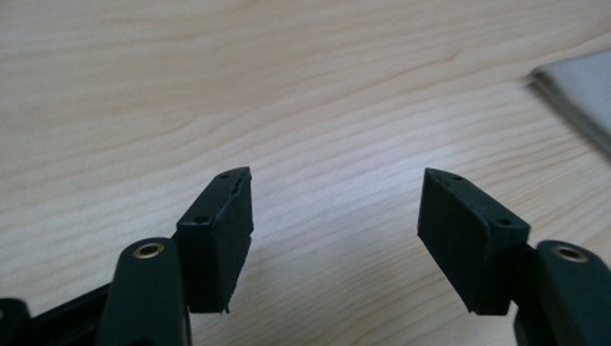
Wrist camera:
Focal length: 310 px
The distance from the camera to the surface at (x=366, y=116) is 15.8 centimetres.
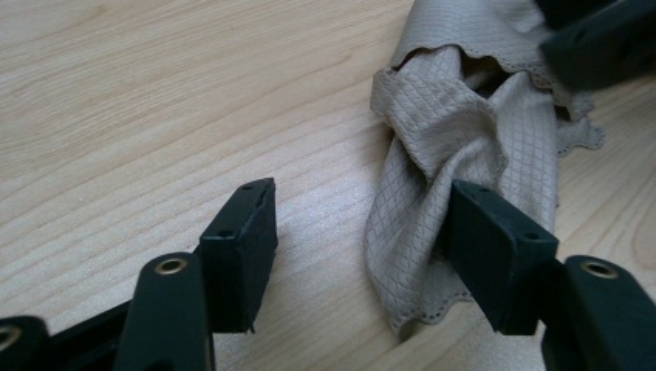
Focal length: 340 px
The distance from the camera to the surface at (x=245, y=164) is 12.4 centimetres.
